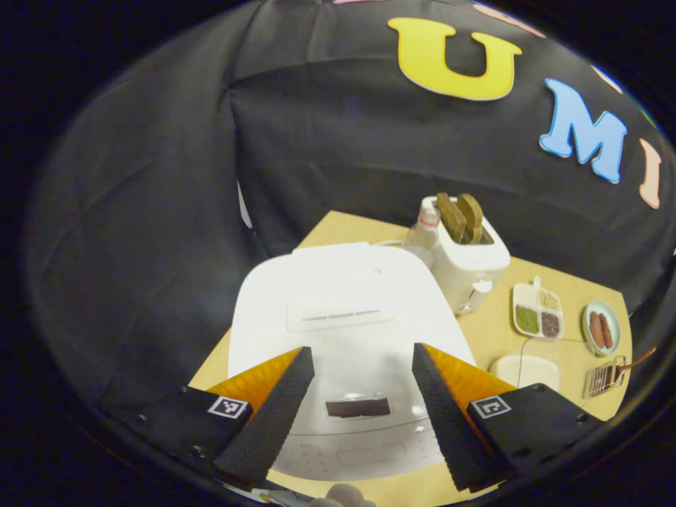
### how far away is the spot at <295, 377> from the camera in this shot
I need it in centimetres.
11.4 centimetres

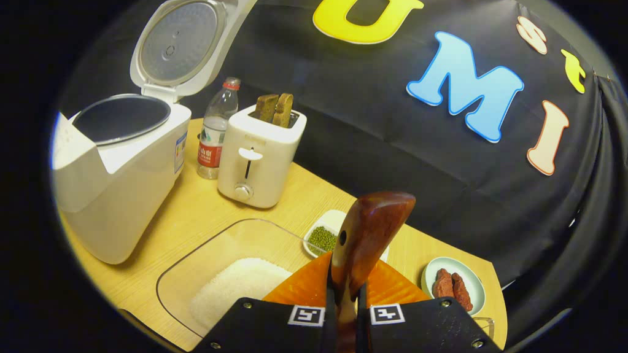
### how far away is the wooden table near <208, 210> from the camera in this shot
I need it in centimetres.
29.7 centimetres

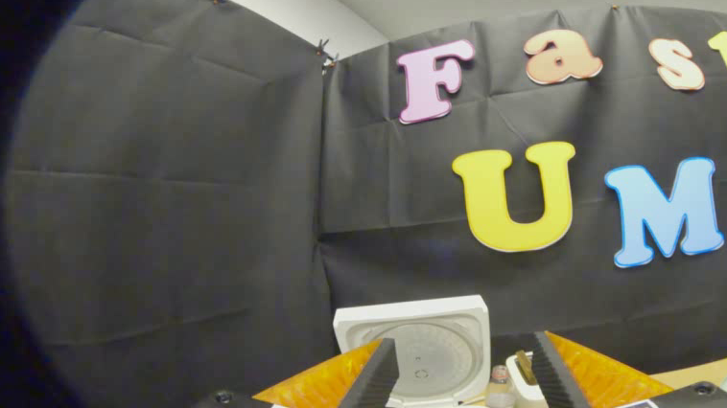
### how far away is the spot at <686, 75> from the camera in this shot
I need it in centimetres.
45.4 centimetres

